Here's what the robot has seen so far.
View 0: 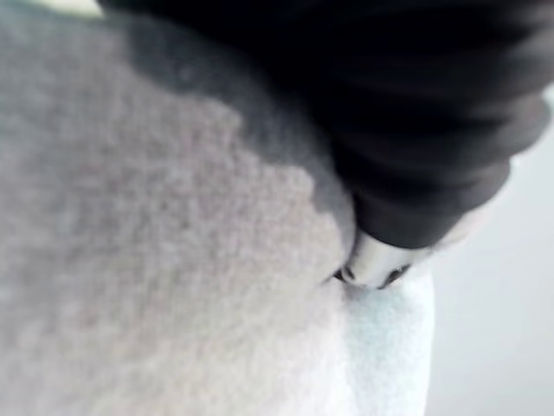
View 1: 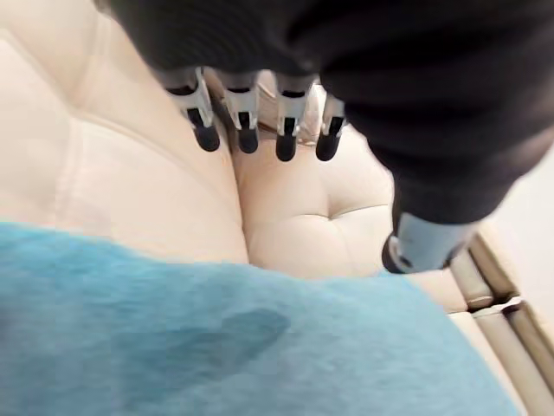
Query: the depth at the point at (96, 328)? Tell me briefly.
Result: Approximately 0.094 meters.
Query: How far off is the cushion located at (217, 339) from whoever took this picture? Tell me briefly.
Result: Approximately 0.099 meters.
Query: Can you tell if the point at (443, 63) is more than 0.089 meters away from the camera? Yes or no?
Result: no
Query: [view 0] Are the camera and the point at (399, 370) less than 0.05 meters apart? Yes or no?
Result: no
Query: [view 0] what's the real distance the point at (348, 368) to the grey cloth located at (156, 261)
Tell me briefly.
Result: Around 0.090 meters, point to point.
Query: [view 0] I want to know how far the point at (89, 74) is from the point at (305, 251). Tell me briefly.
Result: Around 0.053 meters, point to point.
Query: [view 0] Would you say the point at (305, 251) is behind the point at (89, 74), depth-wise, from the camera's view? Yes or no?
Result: yes
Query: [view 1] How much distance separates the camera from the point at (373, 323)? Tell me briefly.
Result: Roughly 0.121 meters.
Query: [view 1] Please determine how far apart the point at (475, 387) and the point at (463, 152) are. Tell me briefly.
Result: Approximately 0.121 meters.
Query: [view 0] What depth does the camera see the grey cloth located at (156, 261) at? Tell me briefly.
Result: Estimated at 0.046 meters.
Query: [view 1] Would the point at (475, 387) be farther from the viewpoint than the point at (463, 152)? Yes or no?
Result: yes
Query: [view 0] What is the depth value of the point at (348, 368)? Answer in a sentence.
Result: The depth is 0.103 meters.
